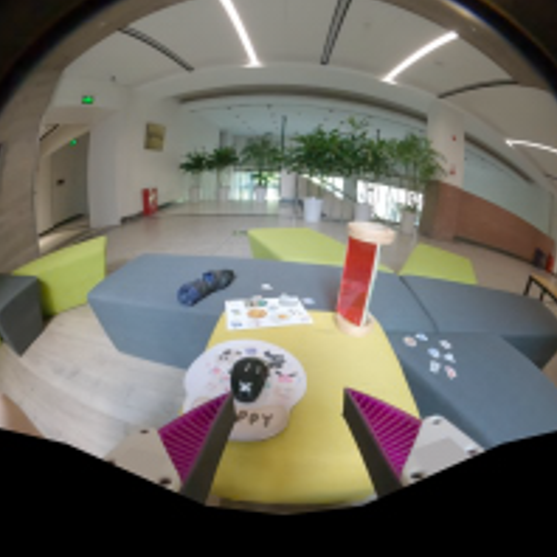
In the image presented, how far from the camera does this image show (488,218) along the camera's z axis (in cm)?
385.3

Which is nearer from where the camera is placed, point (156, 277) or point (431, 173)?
point (156, 277)

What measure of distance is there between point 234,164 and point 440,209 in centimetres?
486.6

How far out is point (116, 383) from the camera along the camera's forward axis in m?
0.814

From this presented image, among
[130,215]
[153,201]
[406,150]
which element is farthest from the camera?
[153,201]

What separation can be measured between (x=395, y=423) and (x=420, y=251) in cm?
167.2

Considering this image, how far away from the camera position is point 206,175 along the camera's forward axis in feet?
19.603

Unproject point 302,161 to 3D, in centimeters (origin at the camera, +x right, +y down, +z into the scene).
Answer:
(37.8, -191.2, 369.4)

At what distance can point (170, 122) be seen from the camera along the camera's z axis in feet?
15.412

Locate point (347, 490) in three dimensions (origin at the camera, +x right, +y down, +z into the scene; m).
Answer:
(0.092, 0.284, 0.225)

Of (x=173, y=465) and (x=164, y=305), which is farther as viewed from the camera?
(x=164, y=305)

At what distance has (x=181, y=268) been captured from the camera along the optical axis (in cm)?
99.7

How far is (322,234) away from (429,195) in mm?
3871

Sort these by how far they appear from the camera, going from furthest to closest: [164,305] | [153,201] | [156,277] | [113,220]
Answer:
1. [153,201]
2. [113,220]
3. [156,277]
4. [164,305]

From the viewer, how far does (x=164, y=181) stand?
519.3 cm

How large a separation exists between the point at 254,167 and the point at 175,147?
85.41 inches

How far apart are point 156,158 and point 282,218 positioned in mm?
3371

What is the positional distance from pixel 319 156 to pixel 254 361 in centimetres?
384.8

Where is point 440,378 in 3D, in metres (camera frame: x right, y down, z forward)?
(0.393, 0.237, 0.464)

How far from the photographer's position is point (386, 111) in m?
4.474

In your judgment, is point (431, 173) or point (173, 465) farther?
point (431, 173)

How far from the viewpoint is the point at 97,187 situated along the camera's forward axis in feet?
11.969

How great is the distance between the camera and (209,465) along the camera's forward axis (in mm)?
83
